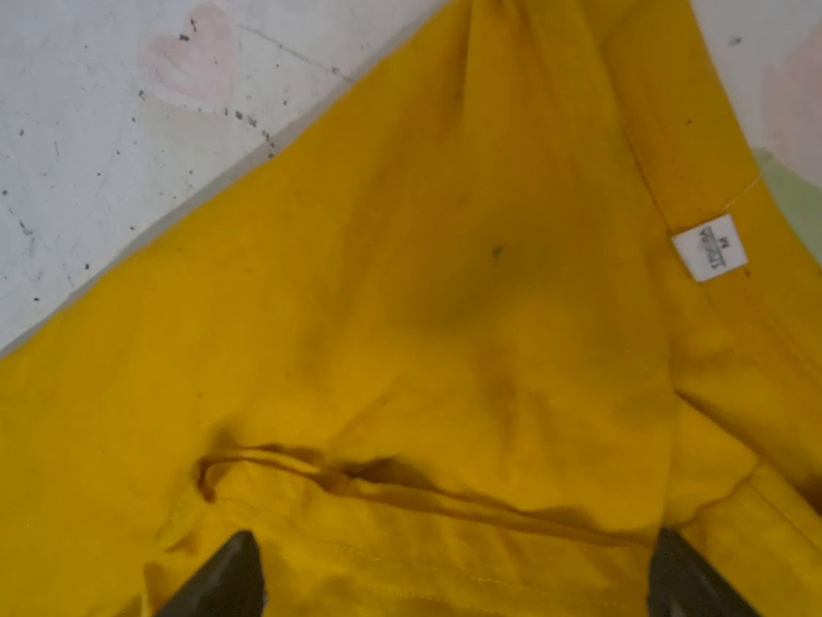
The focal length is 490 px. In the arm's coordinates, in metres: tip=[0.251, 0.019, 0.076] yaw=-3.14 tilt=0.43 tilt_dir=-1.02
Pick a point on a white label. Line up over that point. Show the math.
White label: at (710, 253)
Spot straight below the gripper: (492, 430)
Error right in the image ≈ 0.060 m
Error up in the image ≈ 0.052 m
Image right, in the arm's axes = (cos(yaw), sin(yaw)) = (cos(-3.14), sin(-3.14)) = (-1.000, -0.002)
Image up, in the arm's axes = (-sin(yaw), cos(yaw)) = (0.002, -1.000)
Move = error right × image right + error up × image up = 0.060 × (-1.000, -0.002) + 0.052 × (0.002, -1.000) = (-0.060, -0.052) m
New position = tip + move = (0.251, 0.019) + (-0.060, -0.052) = (0.191, -0.033) m
Length of the move = √((-0.060)² + (-0.052)²) = 0.079 m
Lined up before moving (within 0.02 m)? 0.079 ≥ 0.02, so no
